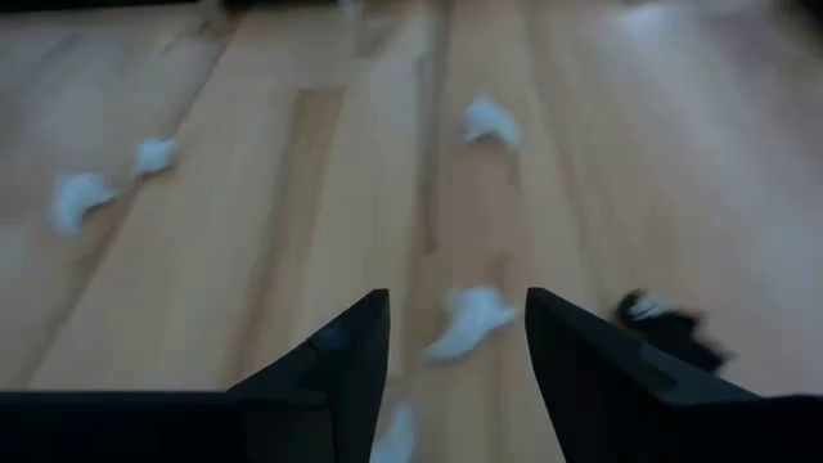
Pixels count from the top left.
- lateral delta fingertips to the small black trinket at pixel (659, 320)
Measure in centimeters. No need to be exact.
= 7 to the right
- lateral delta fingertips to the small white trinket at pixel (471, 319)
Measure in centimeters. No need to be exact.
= 1 to the right
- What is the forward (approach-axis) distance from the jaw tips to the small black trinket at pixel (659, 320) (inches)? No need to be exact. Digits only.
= 1
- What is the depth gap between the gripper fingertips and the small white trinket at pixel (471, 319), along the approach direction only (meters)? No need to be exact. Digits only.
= 0.04
